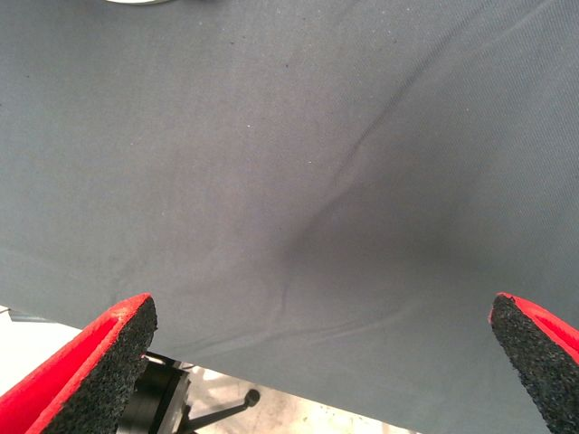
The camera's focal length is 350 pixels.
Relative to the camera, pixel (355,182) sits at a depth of 0.205 m.
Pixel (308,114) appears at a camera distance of 0.191 m.
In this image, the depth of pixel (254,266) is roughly 0.234 m.
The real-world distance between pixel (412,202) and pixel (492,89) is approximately 0.072 m.
